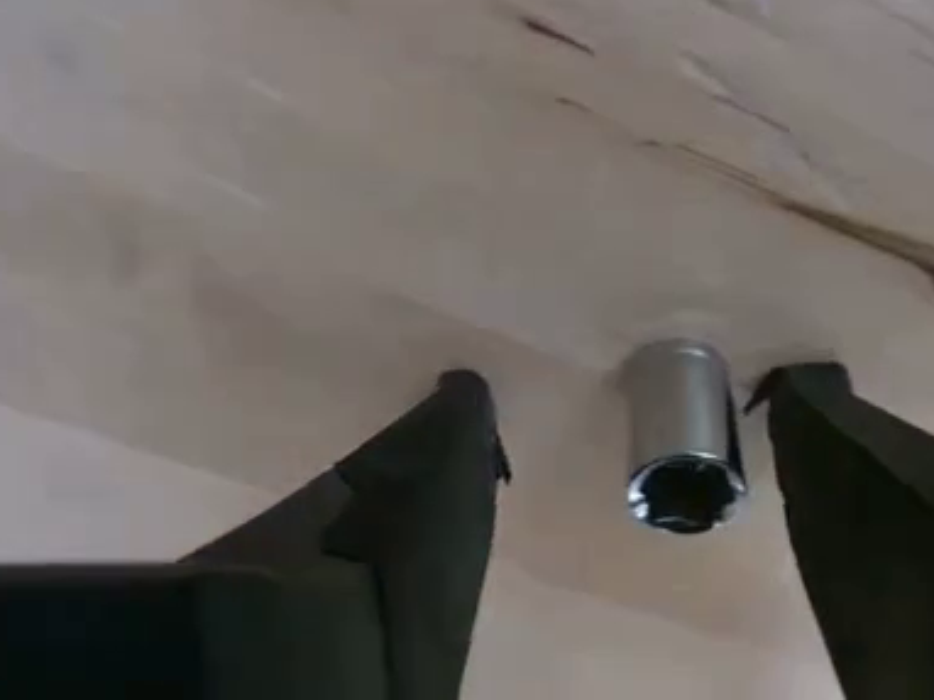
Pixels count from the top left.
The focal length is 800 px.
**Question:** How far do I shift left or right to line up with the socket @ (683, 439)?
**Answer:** right by 0.2 cm

